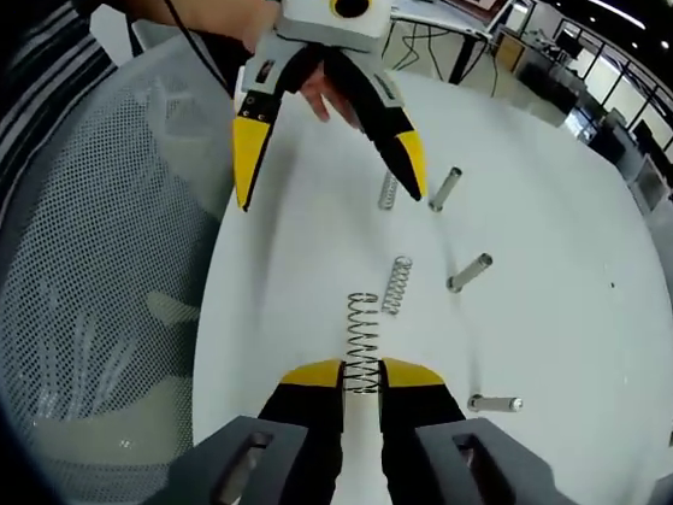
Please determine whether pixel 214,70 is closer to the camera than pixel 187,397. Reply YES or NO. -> NO
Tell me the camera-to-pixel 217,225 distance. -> Roughly 0.255 metres
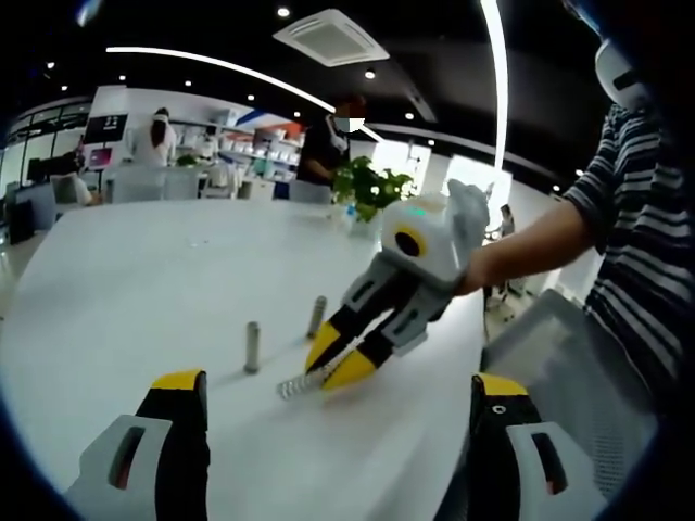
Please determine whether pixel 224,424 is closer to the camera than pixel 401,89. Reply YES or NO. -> YES
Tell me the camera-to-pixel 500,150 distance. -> Roughly 2.979 metres
